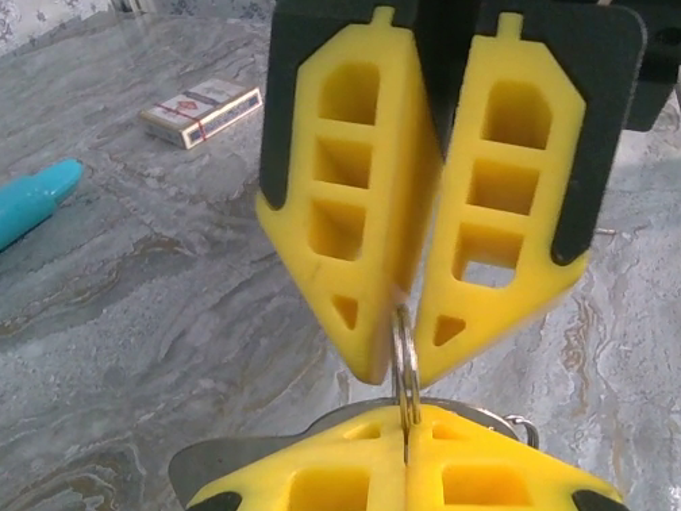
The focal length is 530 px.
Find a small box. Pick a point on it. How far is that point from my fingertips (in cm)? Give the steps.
Where the fingertips would meet: pixel (403, 438), depth ≈ 9.3 cm
Small box: pixel (200, 111), depth ≈ 44.6 cm
Forward = object depth - fingertip depth = 44.6 - 9.3 = 35.3 cm
Right of the fingertips ≈ -16.6 cm
Down from the fingertips ≈ -14.2 cm
Straight-line distance = sqrt(forward^2 + right^2 + down^2) = sqrt(35.3^2 + (-16.6)^2 + (-14.2)^2) = 41.5 cm
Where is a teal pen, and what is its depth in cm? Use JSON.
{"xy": [11, 214], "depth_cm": 34.6}
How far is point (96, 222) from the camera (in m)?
0.371
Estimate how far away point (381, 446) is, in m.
0.075
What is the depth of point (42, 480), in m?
0.237
